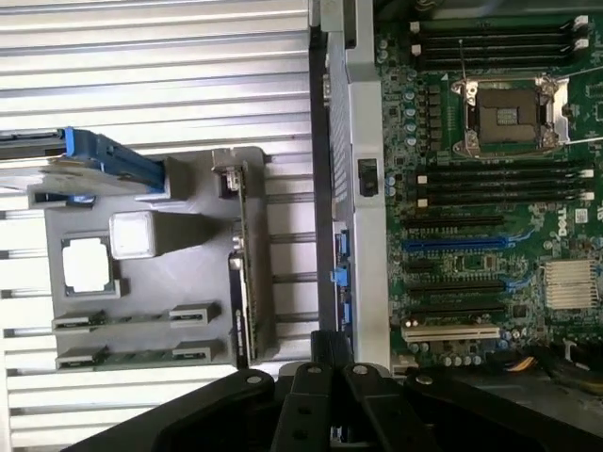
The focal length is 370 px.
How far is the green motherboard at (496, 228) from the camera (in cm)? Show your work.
True size ~ 30.5 cm
Endpoints: (488, 19), (501, 349)
Size in the image = sqrt((501 - 488)**2 + (349 - 19)**2) = 330 px
Distance from the camera = focal length * true size / size in the image = 370 * 30.5 / 330 = 34.2 cm
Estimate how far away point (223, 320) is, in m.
0.358
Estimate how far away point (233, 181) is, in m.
0.283
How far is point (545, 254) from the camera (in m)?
0.344
